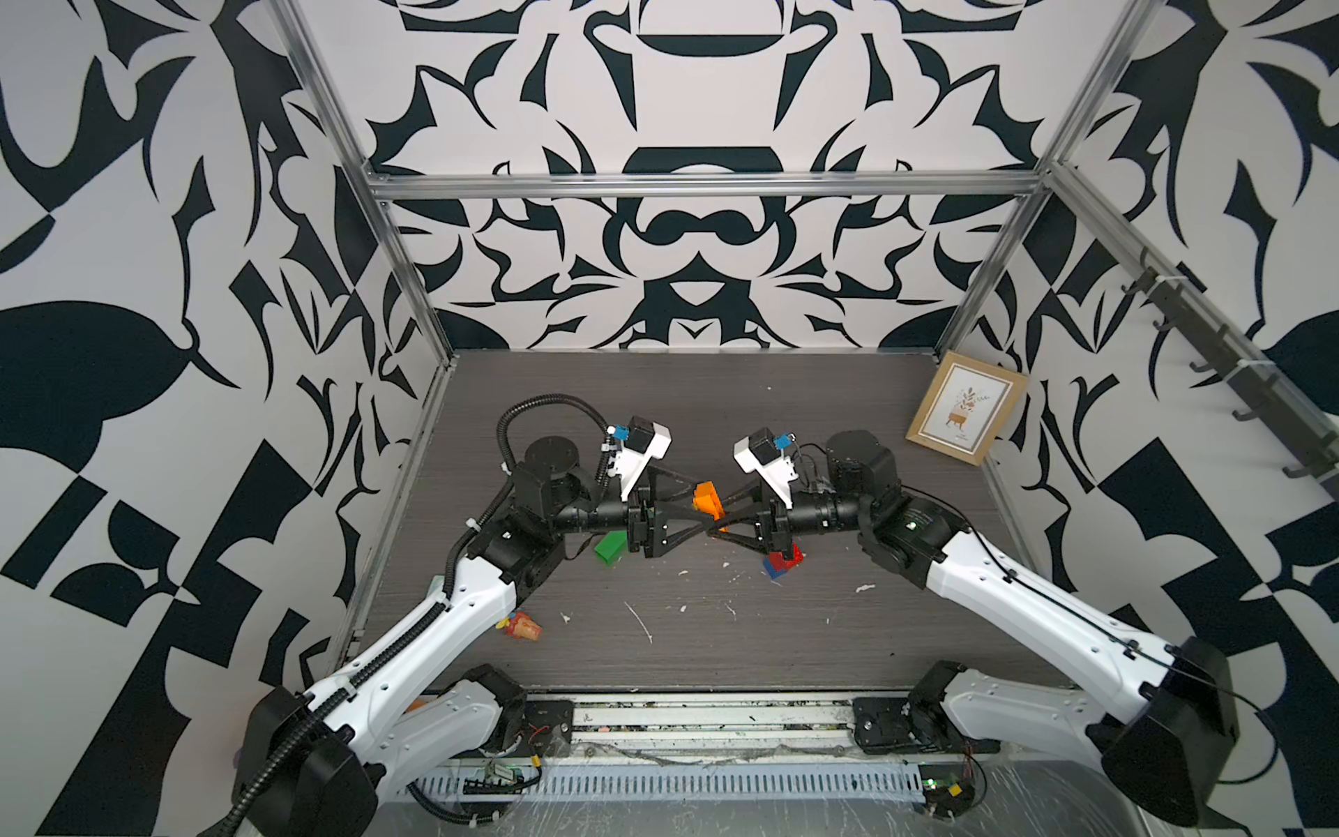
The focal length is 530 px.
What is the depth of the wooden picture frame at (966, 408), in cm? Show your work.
True span ≈ 18.7 cm
Opposite edges: (949, 452), (984, 363)
Span in pixels = √((984 − 949)² + (452 − 363)²) = 96 px
Distance = focal length × true span ÷ span in pixels = 530 × 18.7 ÷ 96 = 103.2 cm
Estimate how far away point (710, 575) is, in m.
0.904
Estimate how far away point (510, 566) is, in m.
0.541
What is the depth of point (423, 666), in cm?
45.1
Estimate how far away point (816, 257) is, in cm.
108.8
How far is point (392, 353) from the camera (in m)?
1.068
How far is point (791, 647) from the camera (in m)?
0.840
